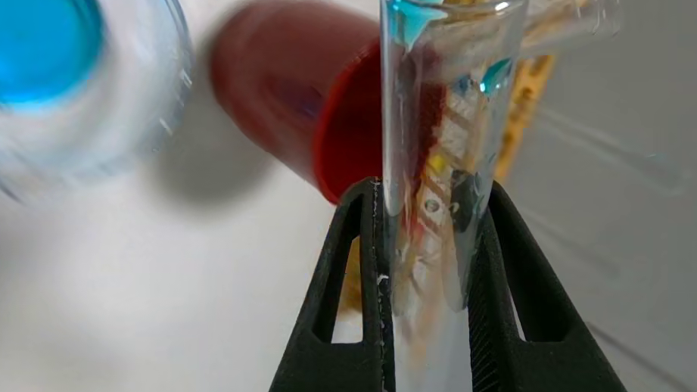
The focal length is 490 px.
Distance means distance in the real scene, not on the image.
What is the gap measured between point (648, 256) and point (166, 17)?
17.17 inches

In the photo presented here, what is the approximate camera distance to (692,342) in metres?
0.415

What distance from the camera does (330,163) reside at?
0.218 metres

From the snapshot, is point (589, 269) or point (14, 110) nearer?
point (14, 110)

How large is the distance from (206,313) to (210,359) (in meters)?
0.046

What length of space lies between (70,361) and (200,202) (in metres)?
0.107

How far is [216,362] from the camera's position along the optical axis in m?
0.358

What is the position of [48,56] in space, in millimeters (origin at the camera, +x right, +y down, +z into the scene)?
(-112, -52, 194)

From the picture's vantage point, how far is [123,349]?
289mm

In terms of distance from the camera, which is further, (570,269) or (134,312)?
(570,269)

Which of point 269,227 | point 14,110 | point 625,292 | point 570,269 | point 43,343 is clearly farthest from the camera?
point 570,269

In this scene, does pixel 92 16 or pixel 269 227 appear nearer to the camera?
pixel 92 16

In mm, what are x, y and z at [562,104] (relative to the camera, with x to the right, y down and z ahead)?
(213, -91, 480)

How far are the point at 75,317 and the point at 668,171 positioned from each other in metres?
0.461

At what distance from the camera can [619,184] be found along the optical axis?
0.448 metres

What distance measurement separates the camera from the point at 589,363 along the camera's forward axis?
111 millimetres

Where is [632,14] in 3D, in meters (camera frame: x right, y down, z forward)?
(0.256, -0.164, 0.431)

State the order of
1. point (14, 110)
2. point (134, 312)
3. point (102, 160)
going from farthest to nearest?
point (134, 312)
point (102, 160)
point (14, 110)

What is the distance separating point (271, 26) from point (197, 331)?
0.682 feet

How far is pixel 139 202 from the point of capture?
25.2 centimetres

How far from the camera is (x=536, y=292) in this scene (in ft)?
0.451

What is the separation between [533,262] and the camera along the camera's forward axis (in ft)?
0.468

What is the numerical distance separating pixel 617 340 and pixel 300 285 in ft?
1.043
